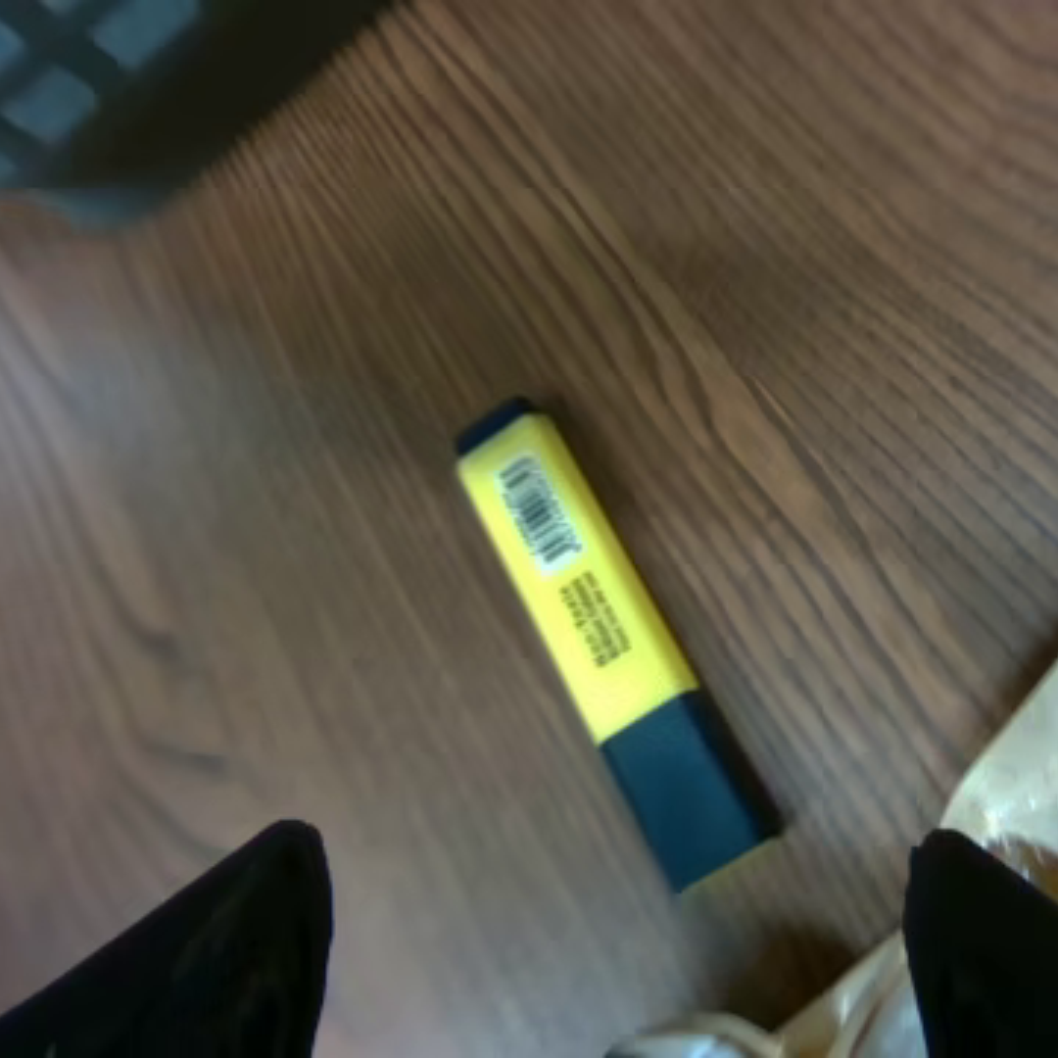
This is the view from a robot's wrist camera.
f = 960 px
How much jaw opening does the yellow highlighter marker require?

0.024 metres.

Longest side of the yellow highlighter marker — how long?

0.111 metres.

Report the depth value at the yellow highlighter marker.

0.184 metres.

